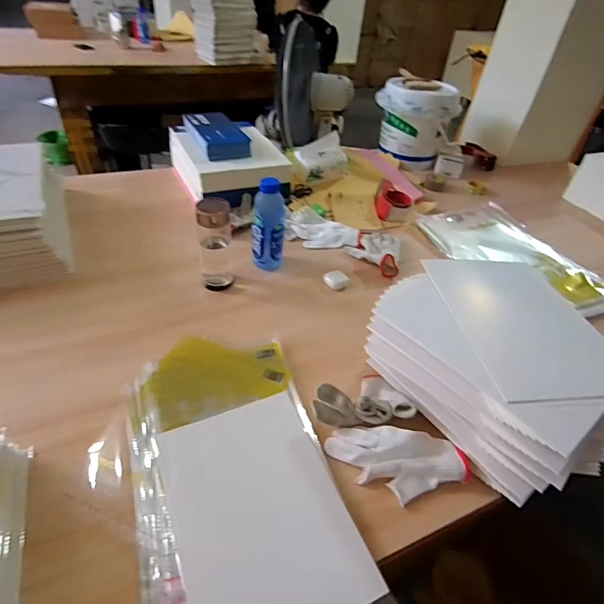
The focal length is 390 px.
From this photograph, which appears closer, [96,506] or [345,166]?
[96,506]

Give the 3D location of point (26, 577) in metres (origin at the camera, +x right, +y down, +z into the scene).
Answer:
(-0.301, 0.300, 0.435)

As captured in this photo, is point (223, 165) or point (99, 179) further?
point (99, 179)

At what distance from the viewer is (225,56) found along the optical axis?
225.3 centimetres

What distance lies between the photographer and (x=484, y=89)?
1.477m

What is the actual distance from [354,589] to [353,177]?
106.7cm

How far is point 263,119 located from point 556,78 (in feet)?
4.885

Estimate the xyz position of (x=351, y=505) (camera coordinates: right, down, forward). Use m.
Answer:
(0.066, 0.271, 0.535)

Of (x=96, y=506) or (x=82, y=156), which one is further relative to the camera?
(x=82, y=156)

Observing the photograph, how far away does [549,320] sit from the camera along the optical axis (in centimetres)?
65.8

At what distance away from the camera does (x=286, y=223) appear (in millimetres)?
1015

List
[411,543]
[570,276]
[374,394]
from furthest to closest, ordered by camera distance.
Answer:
[570,276] > [374,394] > [411,543]

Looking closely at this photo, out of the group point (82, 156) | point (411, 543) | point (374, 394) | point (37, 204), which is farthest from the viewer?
point (82, 156)

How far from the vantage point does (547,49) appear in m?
1.242

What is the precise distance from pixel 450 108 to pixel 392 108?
0.593 ft

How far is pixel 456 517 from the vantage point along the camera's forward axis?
51.6 cm

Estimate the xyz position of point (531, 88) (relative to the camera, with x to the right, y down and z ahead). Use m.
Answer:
(0.772, -0.717, 1.310)

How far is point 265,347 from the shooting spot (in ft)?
2.311

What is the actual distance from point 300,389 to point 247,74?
2.117 meters

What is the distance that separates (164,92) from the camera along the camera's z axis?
2204 mm

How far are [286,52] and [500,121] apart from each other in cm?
83.2

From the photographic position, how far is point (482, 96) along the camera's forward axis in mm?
1492

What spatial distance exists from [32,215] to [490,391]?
2.716ft
